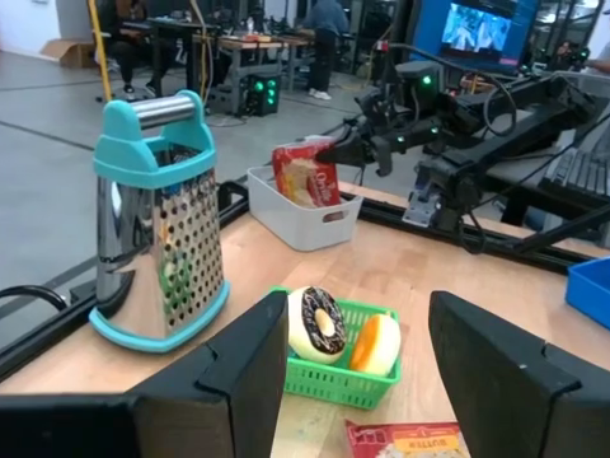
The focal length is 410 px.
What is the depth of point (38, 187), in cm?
255.2
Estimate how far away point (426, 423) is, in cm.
39.5
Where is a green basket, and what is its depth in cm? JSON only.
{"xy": [332, 383], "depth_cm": 39.4}
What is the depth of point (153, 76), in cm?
430.7
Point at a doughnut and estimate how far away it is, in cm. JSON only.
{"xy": [374, 355], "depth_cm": 39.0}
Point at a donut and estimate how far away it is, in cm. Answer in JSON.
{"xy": [318, 337], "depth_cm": 40.0}
